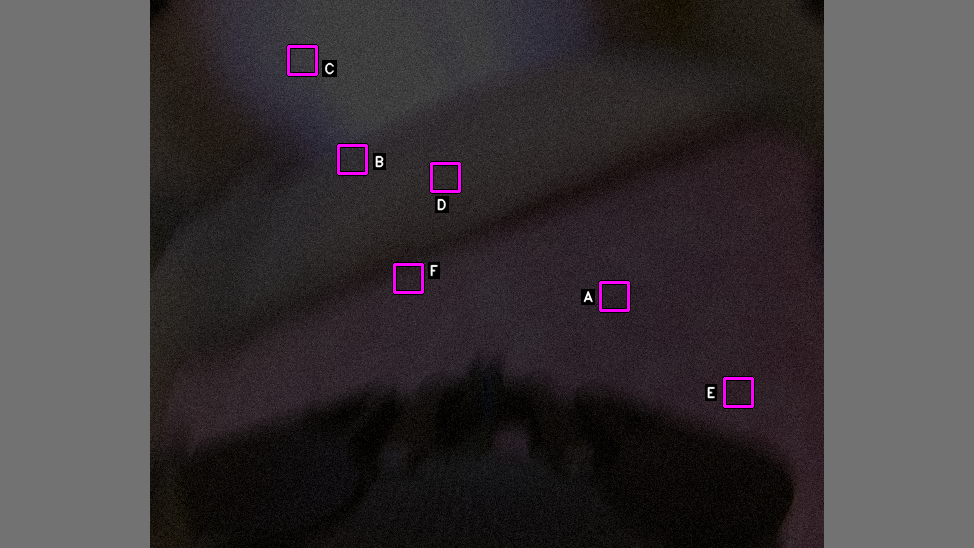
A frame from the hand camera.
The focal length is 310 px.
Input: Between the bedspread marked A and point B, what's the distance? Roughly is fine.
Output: Approximately 755 millimetres
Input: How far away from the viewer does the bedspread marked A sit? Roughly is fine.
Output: Approximately 367 millimetres
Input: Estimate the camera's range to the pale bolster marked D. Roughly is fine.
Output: Approximately 518 millimetres
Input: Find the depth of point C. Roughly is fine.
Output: Approximately 1065 millimetres
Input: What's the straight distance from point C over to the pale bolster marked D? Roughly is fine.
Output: Approximately 1388 millimetres
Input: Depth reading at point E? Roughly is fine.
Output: Approximately 228 millimetres
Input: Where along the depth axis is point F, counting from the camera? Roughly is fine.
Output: Approximately 518 millimetres
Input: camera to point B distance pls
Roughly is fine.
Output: Approximately 766 millimetres
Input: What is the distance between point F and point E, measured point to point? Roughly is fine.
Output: Approximately 498 millimetres
